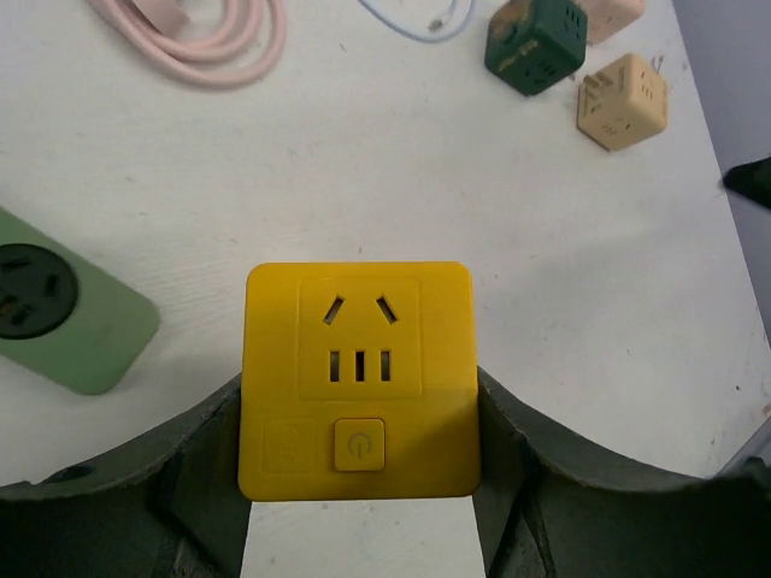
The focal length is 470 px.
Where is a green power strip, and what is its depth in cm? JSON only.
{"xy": [76, 325], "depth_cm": 18.4}
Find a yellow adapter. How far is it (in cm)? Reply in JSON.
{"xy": [359, 376], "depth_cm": 11.7}
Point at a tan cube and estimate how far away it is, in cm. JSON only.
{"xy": [622, 99], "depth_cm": 40.1}
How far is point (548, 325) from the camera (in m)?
0.376
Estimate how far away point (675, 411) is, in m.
0.459
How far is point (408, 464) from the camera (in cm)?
11.1
